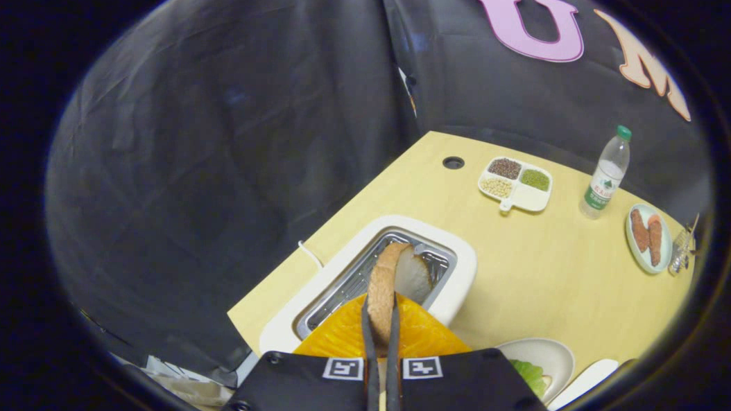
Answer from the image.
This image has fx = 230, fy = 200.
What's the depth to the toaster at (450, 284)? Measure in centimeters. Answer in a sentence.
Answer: From the viewpoint of this photo, the toaster at (450, 284) is 15.6 cm away.
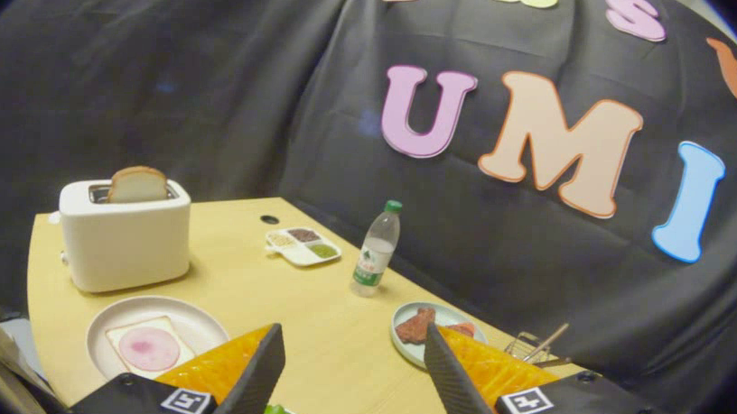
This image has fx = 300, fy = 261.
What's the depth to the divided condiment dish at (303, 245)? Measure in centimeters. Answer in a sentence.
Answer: From the viewpoint of this photo, the divided condiment dish at (303, 245) is 71.3 cm away.
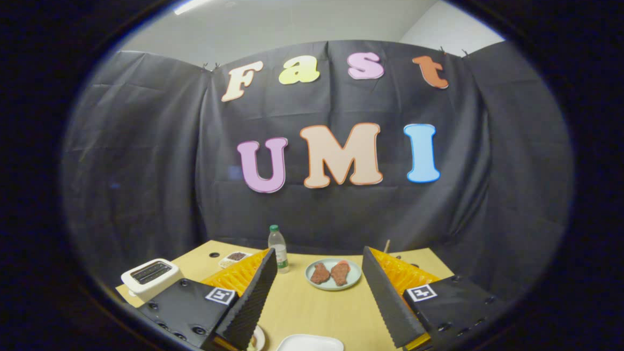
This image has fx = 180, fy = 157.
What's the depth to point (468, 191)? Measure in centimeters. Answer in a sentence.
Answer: From the viewpoint of this photo, point (468, 191) is 63.5 cm away.
